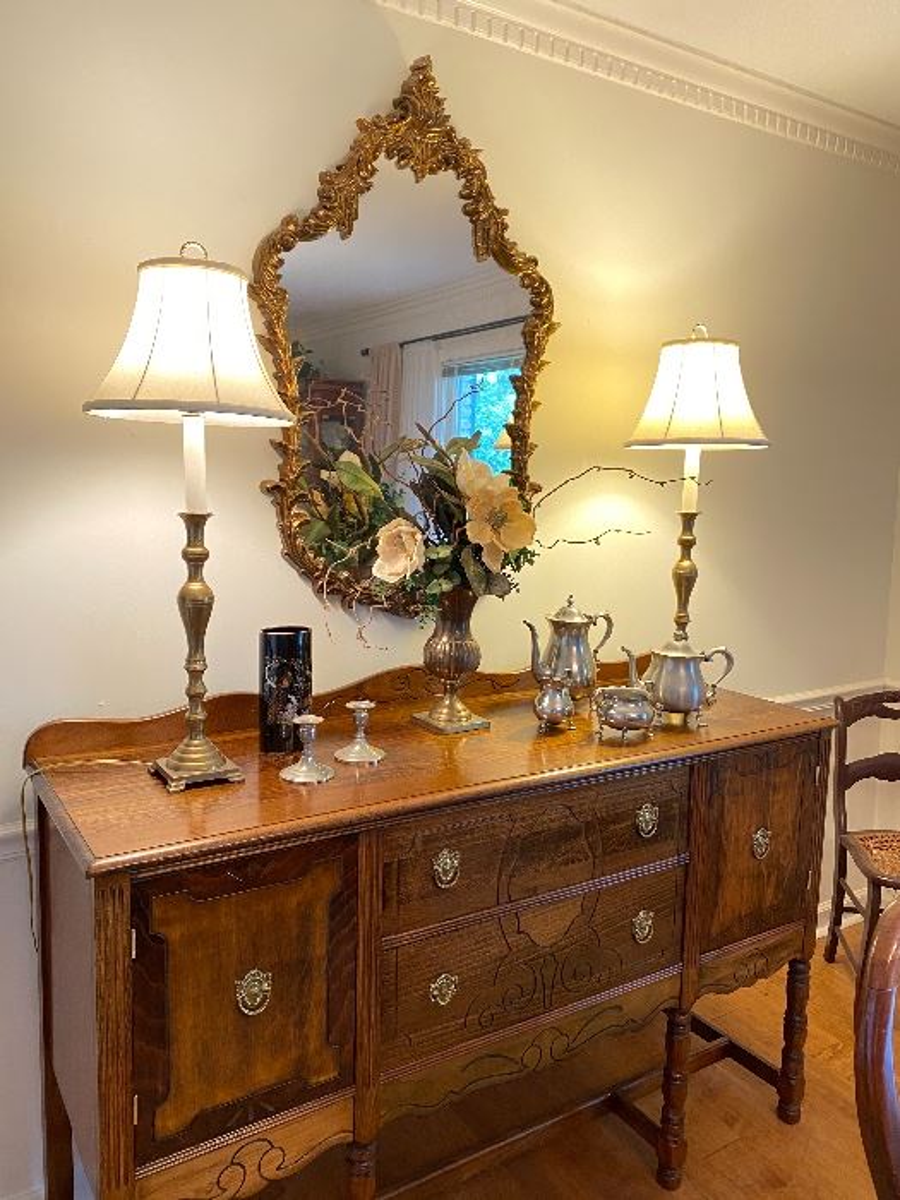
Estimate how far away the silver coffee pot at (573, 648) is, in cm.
202.0
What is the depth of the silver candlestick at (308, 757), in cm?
156.9
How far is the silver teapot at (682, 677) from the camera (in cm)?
200.8
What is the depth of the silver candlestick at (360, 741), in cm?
168.6
